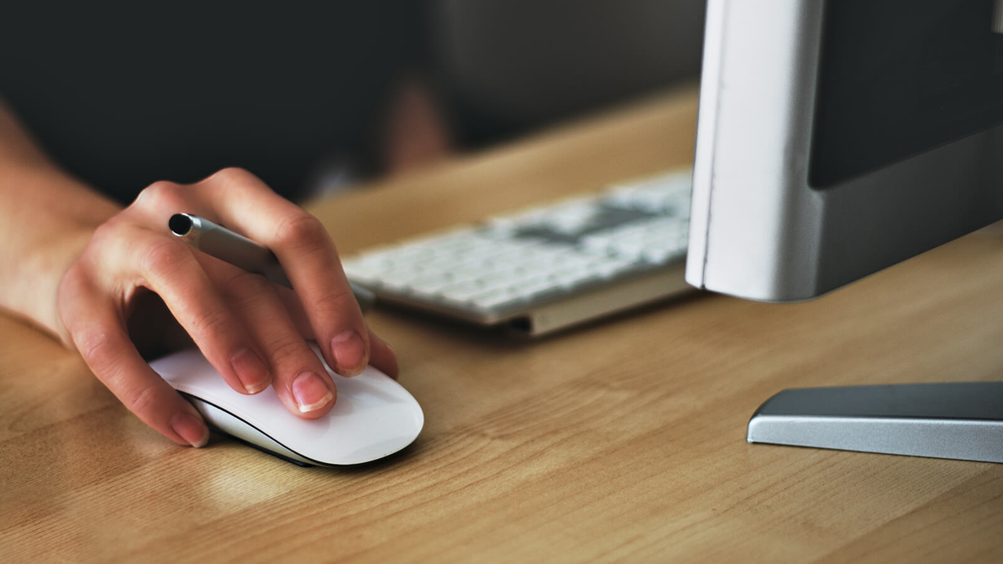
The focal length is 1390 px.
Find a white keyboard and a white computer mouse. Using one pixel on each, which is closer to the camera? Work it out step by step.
White keyboard: at (545, 259), depth ≈ 64.7 cm
White computer mouse: at (292, 435), depth ≈ 48.1 cm
Depths: 48.1 < 64.7
Answer: white computer mouse
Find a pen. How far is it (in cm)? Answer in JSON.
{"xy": [242, 252], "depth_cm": 51.1}
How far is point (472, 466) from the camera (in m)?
0.488
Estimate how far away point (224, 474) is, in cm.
48.9
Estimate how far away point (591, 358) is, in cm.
58.1
